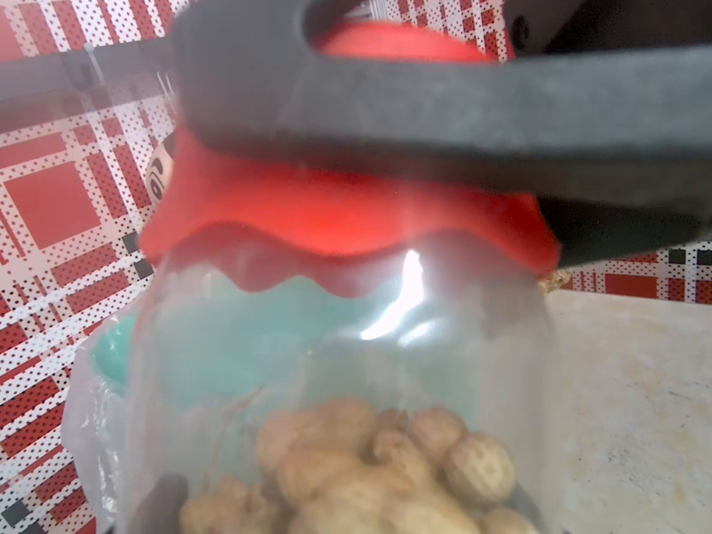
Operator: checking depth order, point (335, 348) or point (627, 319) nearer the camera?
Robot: point (335, 348)
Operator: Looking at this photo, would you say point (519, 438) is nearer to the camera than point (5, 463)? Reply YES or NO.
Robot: YES
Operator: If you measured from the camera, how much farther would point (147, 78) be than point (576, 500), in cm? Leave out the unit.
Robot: 11.7
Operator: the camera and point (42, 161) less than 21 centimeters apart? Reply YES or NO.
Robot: NO
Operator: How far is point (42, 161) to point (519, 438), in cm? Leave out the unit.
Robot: 51.8
